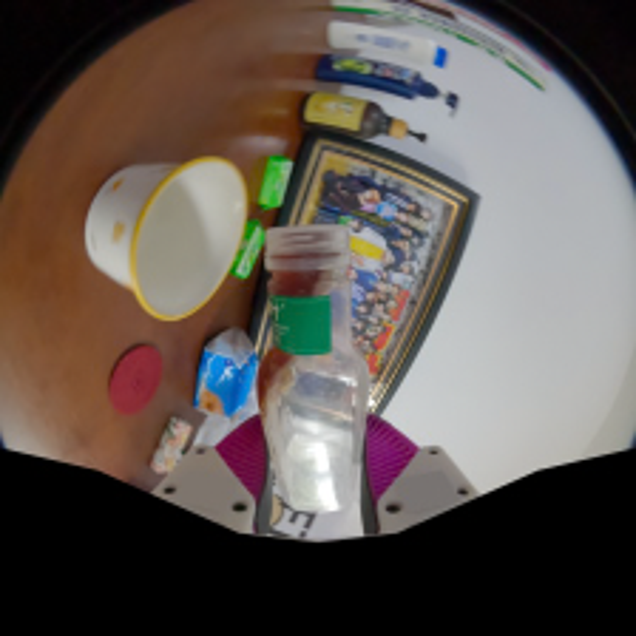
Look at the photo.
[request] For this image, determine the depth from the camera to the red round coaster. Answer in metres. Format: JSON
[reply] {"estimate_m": 0.204}
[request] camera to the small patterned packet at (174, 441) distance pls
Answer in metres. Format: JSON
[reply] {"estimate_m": 0.294}
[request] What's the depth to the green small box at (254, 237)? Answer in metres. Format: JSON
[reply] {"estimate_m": 0.327}
